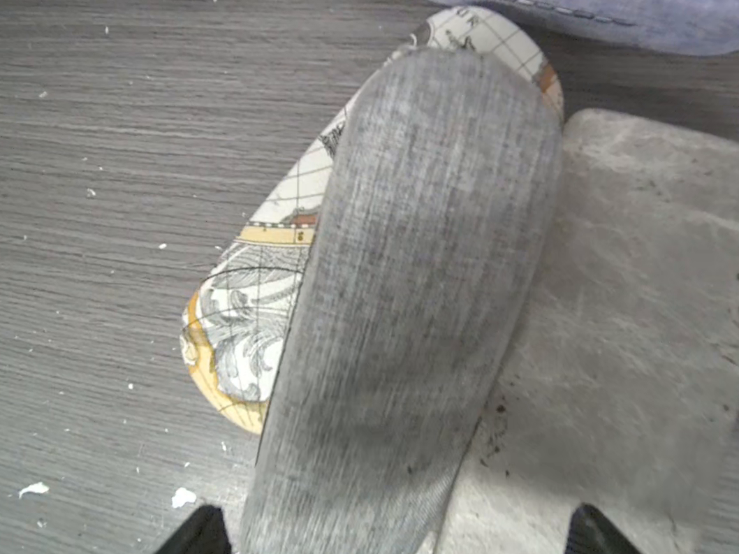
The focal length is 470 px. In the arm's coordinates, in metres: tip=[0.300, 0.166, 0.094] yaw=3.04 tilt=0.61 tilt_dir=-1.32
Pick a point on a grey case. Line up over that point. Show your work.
Grey case: at (395, 309)
Going straight down, the gripper lands at: (430, 482)
Offset right in the image ≈ -0.005 m
Offset up in the image ≈ 0.041 m
Image right, in the arm's axes = (cos(yaw), sin(yaw)) = (cos(3.04), sin(3.04)) = (-0.995, 0.101)
Image up, in the arm's axes = (-sin(yaw), cos(yaw)) = (-0.101, -0.995)
Move = offset right · image right + offset up · image up = -0.005 · (-0.995, 0.101) + 0.041 · (-0.101, -0.995) = (0.001, -0.041) m
Goal = tip + move = (0.300, 0.166) + (0.001, -0.041) = (0.301, 0.125) m
Distance to move = √(0.001² + (-0.041)²) = 0.041 m
Lined up already (within 0.02 m)? 0.041 ≥ 0.02, so no
